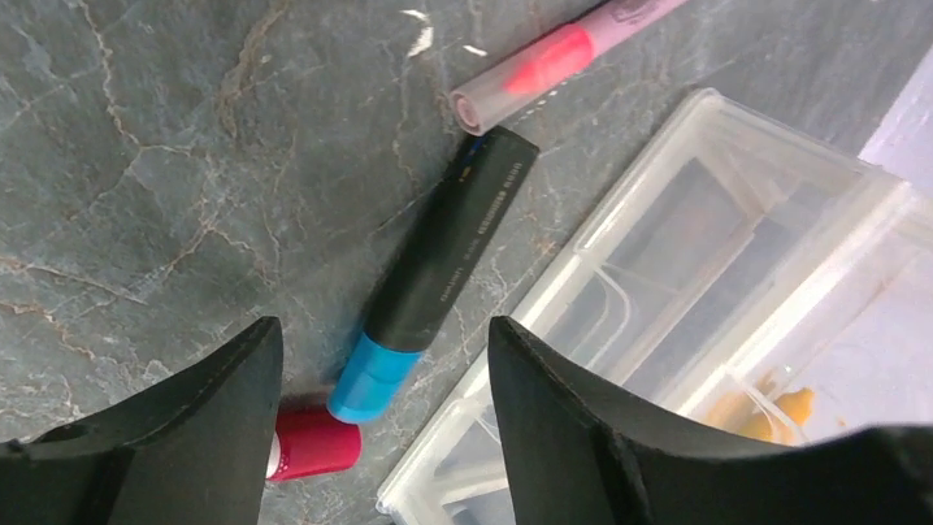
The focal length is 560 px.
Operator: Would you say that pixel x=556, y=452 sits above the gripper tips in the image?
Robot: No.
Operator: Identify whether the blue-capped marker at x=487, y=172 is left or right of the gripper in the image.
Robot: Right.
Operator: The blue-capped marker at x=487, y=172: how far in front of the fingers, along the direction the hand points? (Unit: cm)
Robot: 3 centimetres.
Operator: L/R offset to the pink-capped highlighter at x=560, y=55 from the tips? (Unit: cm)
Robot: 5 centimetres to the right.
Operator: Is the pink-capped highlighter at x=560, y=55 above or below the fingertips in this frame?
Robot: Above.
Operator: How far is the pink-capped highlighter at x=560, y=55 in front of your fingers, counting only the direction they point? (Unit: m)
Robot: 0.05 metres.
